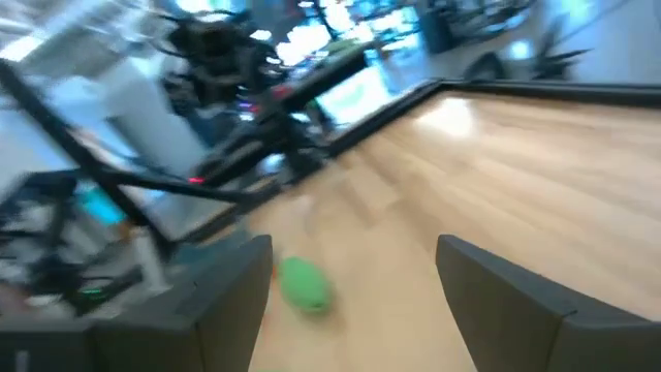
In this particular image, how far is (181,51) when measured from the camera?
522 mm

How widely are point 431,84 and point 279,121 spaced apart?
36.8cm

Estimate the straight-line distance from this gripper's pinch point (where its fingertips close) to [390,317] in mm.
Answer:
225

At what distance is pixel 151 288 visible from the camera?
69.2cm

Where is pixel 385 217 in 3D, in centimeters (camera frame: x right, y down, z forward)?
(7.9, 3.9, 44.7)

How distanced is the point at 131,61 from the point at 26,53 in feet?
3.117

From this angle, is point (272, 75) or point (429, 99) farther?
point (429, 99)

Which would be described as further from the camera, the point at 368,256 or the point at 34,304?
the point at 34,304

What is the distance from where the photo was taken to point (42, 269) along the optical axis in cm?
71.8

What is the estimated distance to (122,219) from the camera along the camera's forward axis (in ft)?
2.350

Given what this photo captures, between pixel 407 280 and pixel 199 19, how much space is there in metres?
0.479

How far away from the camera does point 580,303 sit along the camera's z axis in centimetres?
6.3

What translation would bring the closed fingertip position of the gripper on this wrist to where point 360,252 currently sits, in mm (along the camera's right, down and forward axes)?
(32, 60, 303)

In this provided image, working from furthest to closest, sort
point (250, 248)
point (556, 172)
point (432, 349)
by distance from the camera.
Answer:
point (556, 172) > point (432, 349) > point (250, 248)

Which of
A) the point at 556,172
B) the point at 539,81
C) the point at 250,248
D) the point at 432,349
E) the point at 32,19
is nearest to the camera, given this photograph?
the point at 250,248

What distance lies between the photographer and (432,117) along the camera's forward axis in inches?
25.69

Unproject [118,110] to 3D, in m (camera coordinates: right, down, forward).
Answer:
(-2.415, -0.910, 3.861)

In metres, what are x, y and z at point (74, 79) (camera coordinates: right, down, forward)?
(-2.773, -1.207, 3.661)

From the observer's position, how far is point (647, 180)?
11.03 inches

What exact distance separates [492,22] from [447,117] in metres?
3.894

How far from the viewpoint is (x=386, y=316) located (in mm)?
309

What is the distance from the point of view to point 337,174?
0.671m

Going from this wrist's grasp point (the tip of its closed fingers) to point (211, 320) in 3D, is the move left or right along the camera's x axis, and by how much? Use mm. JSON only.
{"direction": "left", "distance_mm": 32}

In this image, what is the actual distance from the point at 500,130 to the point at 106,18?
4416mm

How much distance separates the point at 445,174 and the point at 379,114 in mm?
377

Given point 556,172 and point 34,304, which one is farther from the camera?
point 34,304

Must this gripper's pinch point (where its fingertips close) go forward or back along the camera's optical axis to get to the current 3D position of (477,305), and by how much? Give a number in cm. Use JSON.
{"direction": "back", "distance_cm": 2.6}
